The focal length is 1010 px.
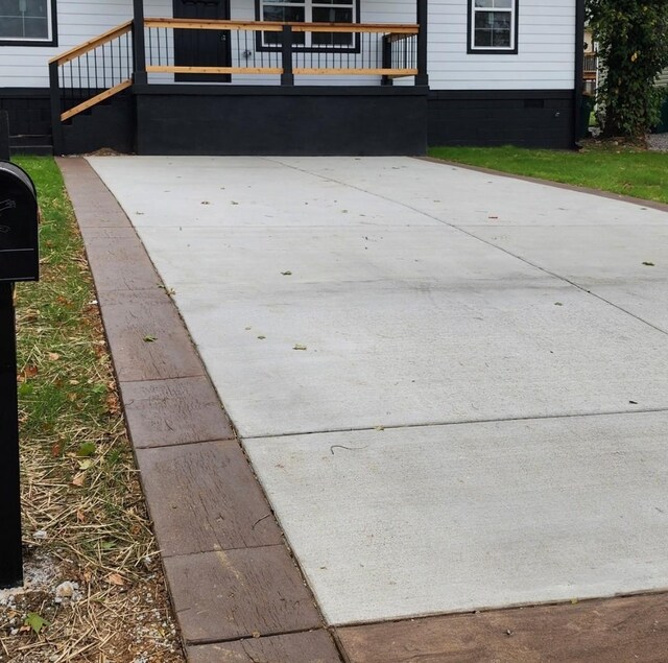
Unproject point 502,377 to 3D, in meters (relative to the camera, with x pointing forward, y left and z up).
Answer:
(4.88, -0.81, -0.22)

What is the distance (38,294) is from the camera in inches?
243

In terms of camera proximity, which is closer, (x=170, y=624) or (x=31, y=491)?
(x=170, y=624)

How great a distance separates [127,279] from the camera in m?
6.55

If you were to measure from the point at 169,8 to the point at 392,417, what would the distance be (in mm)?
15920

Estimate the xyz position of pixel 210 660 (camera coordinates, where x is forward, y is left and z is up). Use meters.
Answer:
(2.55, 0.31, -0.83)

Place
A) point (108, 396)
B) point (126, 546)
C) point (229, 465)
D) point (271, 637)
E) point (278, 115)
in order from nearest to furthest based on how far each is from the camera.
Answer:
point (271, 637) → point (126, 546) → point (229, 465) → point (108, 396) → point (278, 115)

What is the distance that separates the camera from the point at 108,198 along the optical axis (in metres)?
10.3

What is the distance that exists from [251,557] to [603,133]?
66.8 feet

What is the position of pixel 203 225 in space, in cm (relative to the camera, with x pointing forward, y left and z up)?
(889, 115, 93)

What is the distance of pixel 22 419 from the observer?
4227 mm

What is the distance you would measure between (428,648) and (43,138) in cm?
1601

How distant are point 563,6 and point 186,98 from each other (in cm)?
855

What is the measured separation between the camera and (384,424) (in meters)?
4.23

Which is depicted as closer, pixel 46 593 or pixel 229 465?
pixel 46 593

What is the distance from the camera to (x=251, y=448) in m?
3.93

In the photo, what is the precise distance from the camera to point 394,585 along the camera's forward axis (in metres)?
2.94

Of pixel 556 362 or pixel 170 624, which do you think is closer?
pixel 170 624

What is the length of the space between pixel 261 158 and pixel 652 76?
9.11 m

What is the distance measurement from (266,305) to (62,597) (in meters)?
3.38

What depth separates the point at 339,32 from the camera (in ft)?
62.7

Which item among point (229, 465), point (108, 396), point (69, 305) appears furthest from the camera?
point (69, 305)

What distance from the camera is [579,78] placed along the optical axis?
69.2 ft
